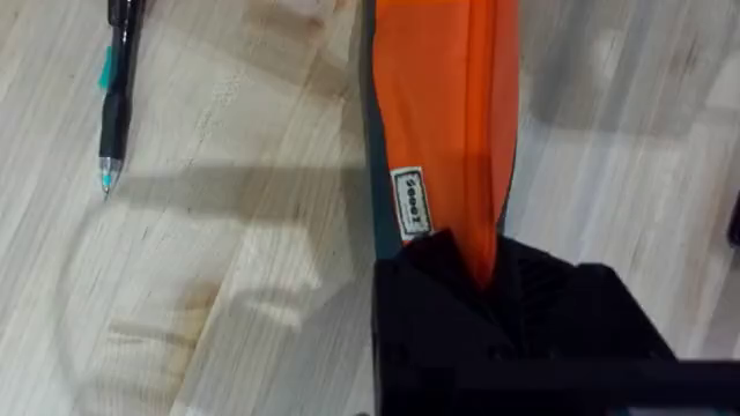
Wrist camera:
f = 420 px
[request] i need the depth for the pen at (116, 94)
I need it in inches.
[reply] 8.7 in
[request] i need the depth for point (306, 148)
I need it in inches.
[reply] 9.8 in
[request] i need the depth for point (47, 222)
I need it in inches.
[reply] 8.7 in
[request] i need the depth for point (280, 223)
I need it in inches.
[reply] 9.6 in
[request] i need the depth for point (278, 366)
I need it in inches.
[reply] 9.5 in
[request] i need the depth for point (297, 168)
I need it in inches.
[reply] 9.7 in
